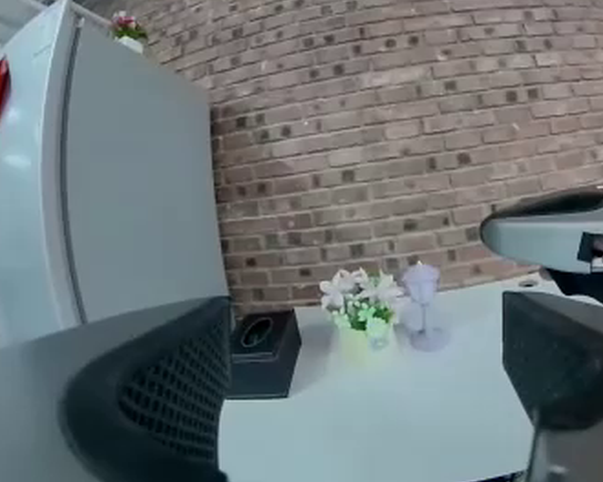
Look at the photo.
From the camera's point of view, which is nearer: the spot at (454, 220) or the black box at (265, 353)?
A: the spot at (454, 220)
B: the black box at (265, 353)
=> B
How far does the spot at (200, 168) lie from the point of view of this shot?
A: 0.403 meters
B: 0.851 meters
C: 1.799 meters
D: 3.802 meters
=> B
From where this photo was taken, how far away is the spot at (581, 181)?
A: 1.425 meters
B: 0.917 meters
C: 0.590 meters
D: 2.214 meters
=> C
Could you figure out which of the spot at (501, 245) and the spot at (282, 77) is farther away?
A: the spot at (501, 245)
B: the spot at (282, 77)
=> B
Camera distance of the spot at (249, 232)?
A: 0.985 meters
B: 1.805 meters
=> A
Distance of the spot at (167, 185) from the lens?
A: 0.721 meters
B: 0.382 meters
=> A
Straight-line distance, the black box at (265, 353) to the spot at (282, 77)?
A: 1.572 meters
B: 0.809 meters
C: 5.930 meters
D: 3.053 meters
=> B
